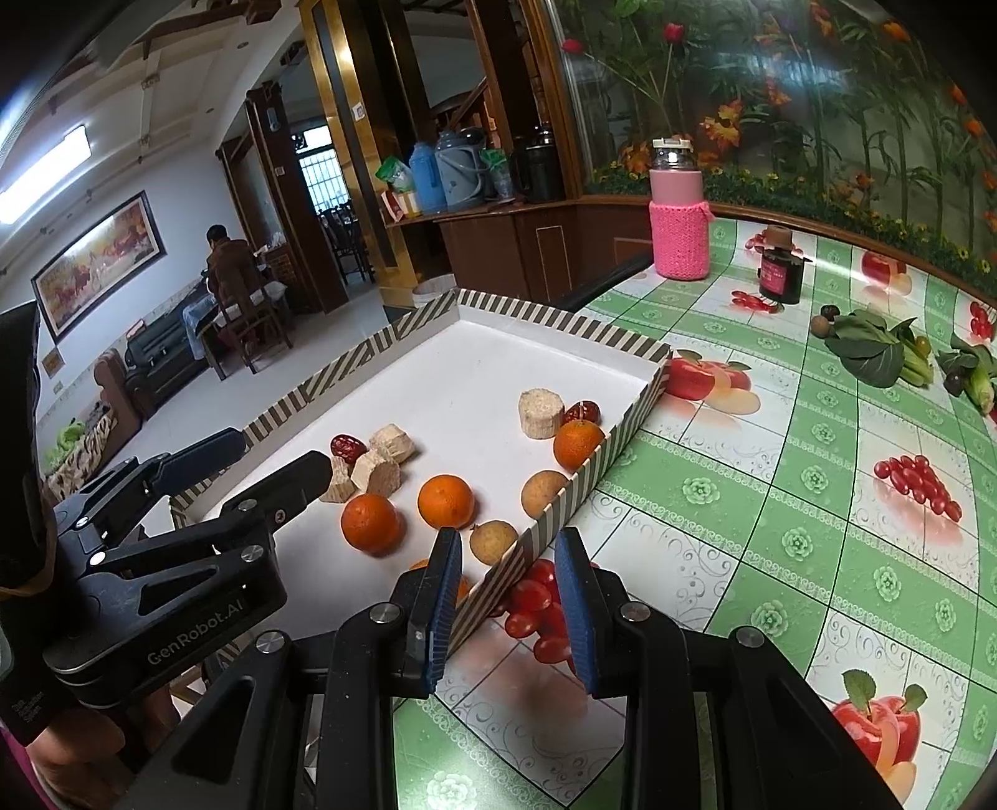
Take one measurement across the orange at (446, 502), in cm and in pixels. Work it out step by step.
Real size ≈ 3.1 cm
Opposite edges: (417, 502), (475, 502)
Apparent size = 475 − 417 = 58 px
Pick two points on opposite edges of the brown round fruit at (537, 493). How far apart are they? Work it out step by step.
Real size ≈ 2.7 cm
Opposite edges: (524, 510), (556, 471)
Apparent size = √((556 − 524)² + (510 − 471)²) = 50 px
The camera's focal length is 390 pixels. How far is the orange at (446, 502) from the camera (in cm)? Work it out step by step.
Depth = focal length × real size / apparent size = 390 × 3.1 / 58 = 20.8 cm
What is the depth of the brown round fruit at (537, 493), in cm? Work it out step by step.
Depth = focal length × real size / apparent size = 390 × 2.7 / 50 = 21.1 cm
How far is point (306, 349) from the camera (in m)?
2.659
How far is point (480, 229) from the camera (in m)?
1.373
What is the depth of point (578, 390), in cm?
28.0
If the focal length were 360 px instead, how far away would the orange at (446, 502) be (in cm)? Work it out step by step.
Depth = focal length × real size / apparent size = 360 × 3.1 / 58 = 19.2 cm
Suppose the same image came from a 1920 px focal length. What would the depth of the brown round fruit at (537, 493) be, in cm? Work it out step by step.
Depth = focal length × real size / apparent size = 1920 × 2.7 / 50 = 103.7 cm
